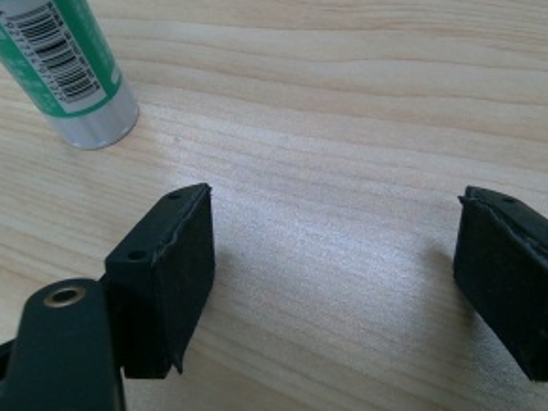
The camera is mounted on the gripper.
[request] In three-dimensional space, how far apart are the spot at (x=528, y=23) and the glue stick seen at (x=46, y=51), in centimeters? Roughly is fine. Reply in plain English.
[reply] Roughly 16cm.
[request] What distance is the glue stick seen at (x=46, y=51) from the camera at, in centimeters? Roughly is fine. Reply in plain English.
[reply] 10cm, roughly.
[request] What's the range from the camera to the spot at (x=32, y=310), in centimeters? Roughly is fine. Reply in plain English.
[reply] Somewhere near 6cm.
